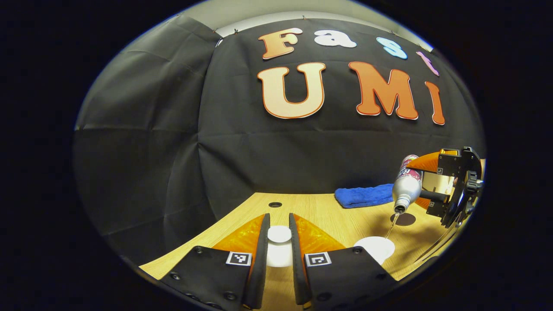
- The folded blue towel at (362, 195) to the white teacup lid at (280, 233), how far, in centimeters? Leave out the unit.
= 54.2
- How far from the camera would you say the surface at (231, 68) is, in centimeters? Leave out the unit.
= 55.7
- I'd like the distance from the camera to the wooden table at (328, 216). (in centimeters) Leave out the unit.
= 40.7
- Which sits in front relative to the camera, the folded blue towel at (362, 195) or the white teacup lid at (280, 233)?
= white teacup lid
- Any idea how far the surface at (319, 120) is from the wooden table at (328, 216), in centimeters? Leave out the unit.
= 43.0
